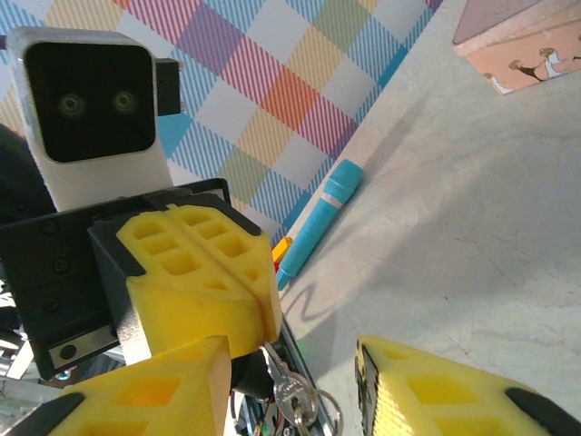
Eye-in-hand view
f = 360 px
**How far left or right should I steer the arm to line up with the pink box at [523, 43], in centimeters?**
My estimate is 21.7 centimeters right.

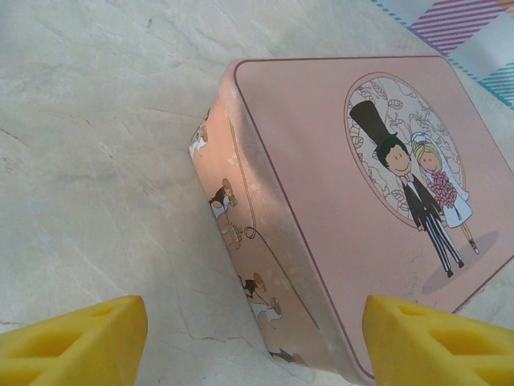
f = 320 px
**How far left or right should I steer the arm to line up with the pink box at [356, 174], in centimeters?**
My estimate is 6.0 centimeters right.

